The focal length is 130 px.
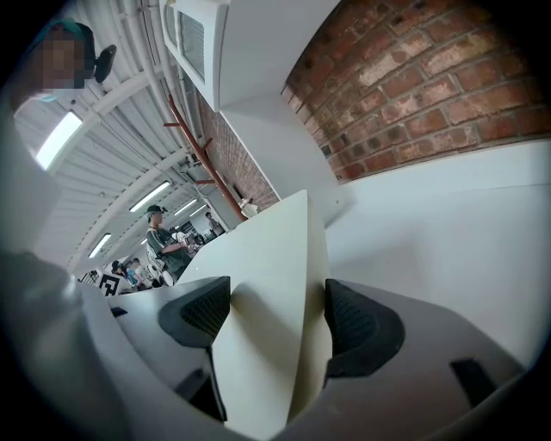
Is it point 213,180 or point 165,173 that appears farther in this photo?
point 165,173

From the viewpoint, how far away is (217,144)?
5.639 feet

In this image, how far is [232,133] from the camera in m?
1.100

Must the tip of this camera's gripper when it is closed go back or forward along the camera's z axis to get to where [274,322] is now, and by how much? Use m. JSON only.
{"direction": "back", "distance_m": 0.045}

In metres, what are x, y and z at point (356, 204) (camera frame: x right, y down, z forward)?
(0.283, -0.044, 0.417)

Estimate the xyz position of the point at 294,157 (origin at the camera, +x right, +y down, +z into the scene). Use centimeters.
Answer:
(6.0, -19.4, 39.9)

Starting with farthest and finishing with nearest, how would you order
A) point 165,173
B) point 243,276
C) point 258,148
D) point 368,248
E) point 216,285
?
point 165,173, point 258,148, point 368,248, point 243,276, point 216,285

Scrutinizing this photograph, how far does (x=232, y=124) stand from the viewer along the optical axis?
1.083 ft

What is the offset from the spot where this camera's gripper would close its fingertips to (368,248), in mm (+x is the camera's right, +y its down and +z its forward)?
(206, 16, 140)

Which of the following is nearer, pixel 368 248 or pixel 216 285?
pixel 216 285

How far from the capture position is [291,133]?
1.298 ft

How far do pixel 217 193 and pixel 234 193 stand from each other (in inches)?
12.70

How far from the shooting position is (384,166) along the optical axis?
342 millimetres

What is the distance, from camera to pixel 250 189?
1758mm

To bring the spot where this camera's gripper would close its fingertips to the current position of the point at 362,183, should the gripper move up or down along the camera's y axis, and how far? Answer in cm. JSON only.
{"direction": "up", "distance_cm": 16.3}

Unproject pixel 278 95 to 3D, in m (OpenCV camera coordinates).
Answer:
(0.008, -0.455, 0.382)

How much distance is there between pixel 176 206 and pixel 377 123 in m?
4.905

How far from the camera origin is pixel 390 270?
0.173 meters

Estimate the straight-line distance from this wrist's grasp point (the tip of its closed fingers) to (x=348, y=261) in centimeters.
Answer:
22.7

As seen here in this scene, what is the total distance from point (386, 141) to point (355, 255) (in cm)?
34.9

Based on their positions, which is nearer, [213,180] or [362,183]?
[362,183]

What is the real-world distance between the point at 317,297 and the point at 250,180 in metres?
1.590

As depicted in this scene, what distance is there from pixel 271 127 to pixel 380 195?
0.405 metres

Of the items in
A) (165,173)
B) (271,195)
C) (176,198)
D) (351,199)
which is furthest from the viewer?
(176,198)

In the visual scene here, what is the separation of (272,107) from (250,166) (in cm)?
95.3

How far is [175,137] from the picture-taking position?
1.992 meters

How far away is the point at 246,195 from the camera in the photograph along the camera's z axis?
7.163 feet
